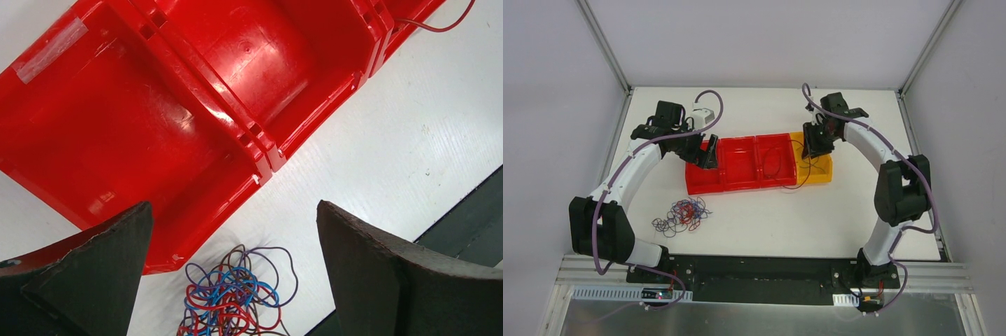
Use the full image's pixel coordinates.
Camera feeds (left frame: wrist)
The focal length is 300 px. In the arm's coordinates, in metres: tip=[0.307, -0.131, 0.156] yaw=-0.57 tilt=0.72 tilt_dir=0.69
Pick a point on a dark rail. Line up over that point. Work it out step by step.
Dark rail: at (491, 210)
Going straight down, the gripper lands at: (200, 161)
Offset right in the picture ≈ 0.388 m
Offset up in the picture ≈ -0.081 m
Picture right, in the arm's axes = (cos(yaw), sin(yaw)) = (cos(-0.57), sin(-0.57)) = (0.842, -0.540)
Picture up, in the arm's axes = (-sin(yaw), cos(yaw)) = (0.540, 0.842)
Move = offset right × picture right + offset up × picture up = 0.388 × (0.842, -0.540) + (-0.081) × (0.540, 0.842) = (0.283, -0.278) m
New position = tip + move = (0.307, -0.131) + (0.283, -0.278) = (0.590, -0.409) m
Distance to move = √(0.283² + (-0.278)²) = 0.397 m
Lined up before the move (within 0.02 m)? 0.397 ≥ 0.02, so no
